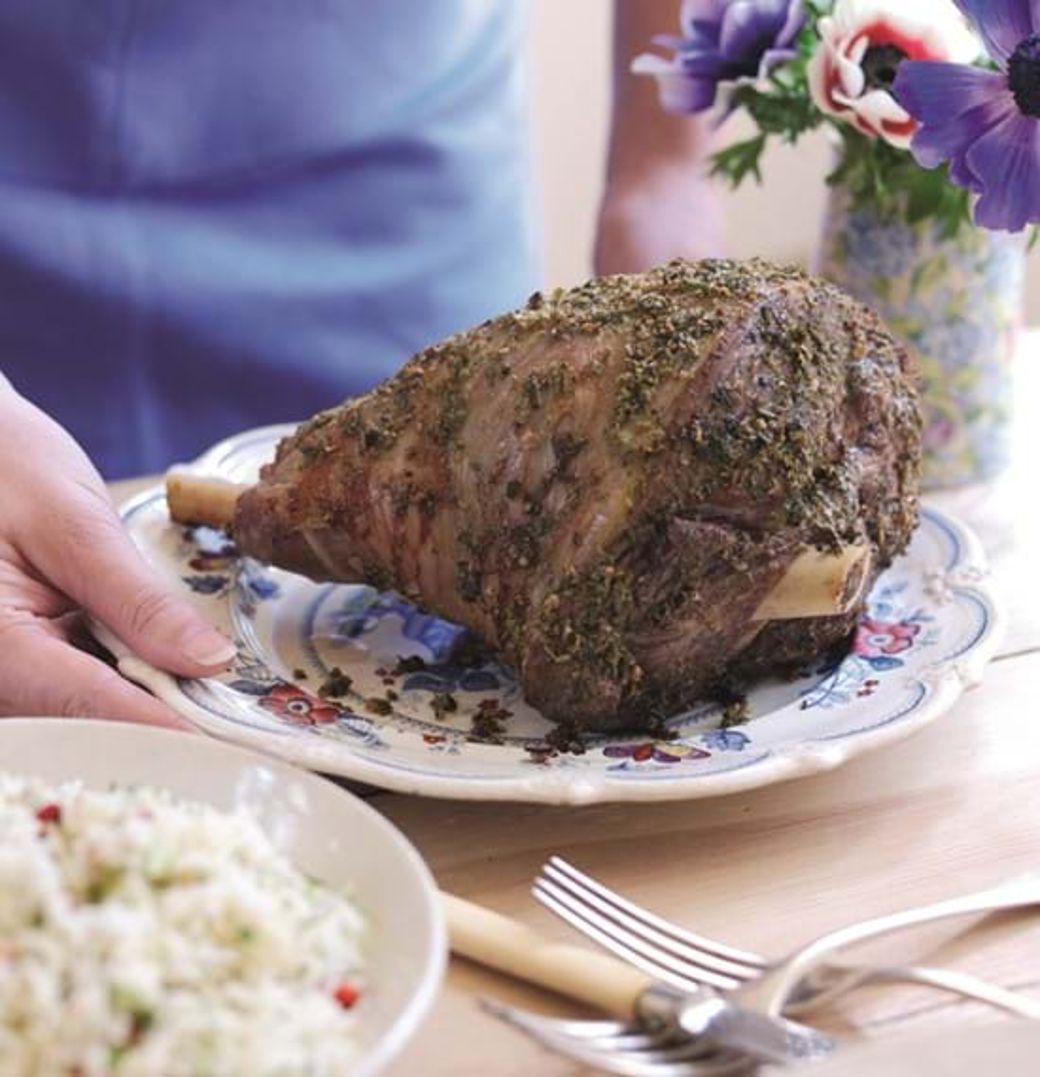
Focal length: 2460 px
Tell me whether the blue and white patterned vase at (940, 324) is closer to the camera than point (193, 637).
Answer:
Nope
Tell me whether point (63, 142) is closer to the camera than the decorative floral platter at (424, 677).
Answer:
Nope
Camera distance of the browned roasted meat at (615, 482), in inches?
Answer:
I'd say 34.2 in.
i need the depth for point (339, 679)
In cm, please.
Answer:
92.7 cm.
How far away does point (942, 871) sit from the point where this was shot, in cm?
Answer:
I'd say 83.2 cm.
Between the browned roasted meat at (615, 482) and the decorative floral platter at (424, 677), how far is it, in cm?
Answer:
12.9 cm or so.
